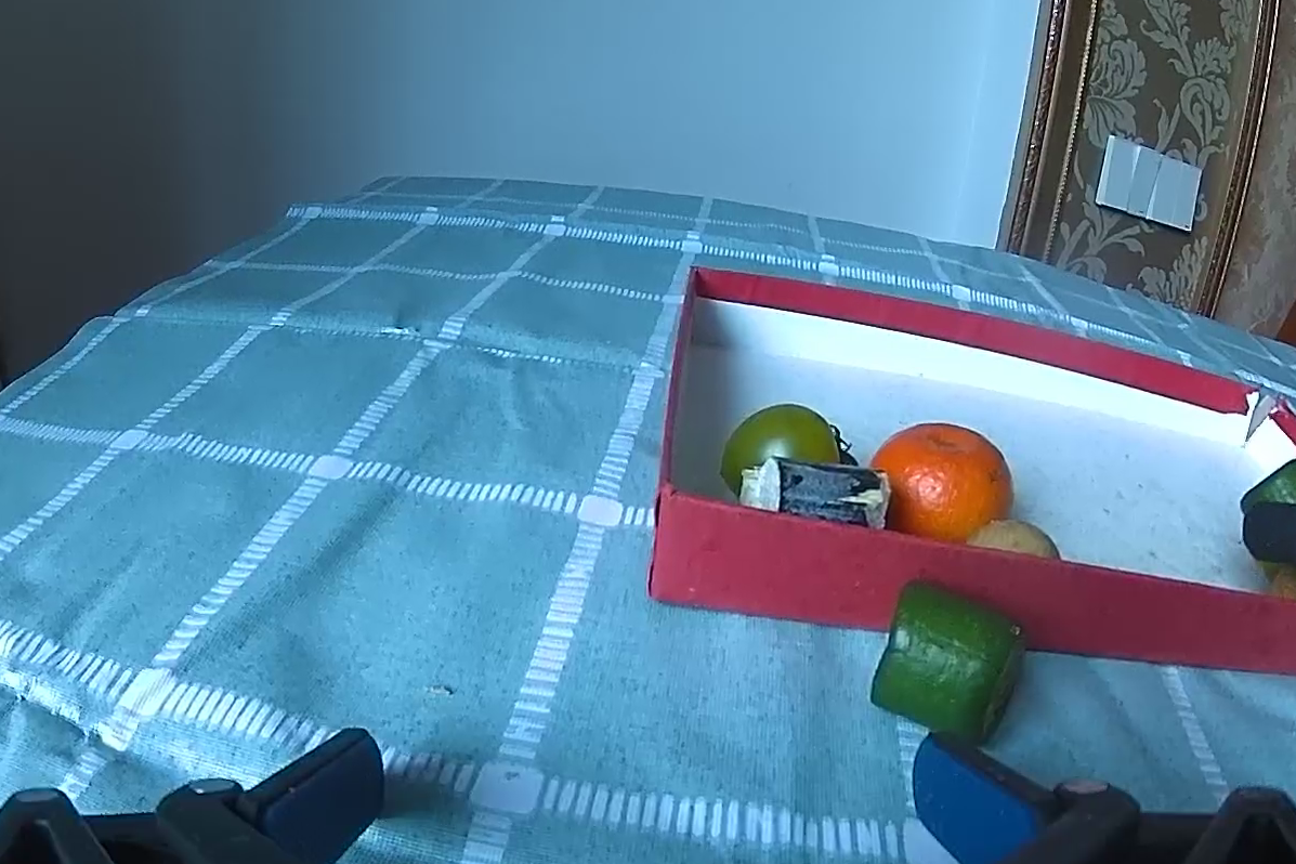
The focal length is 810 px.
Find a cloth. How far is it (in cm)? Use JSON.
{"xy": [350, 474], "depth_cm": 24.5}
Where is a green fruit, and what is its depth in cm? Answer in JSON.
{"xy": [783, 430], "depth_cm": 22.6}
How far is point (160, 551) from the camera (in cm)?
20.3
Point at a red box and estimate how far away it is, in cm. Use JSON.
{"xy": [1133, 454], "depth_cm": 31.7}
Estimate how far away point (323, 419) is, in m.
0.272
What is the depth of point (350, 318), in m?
0.349
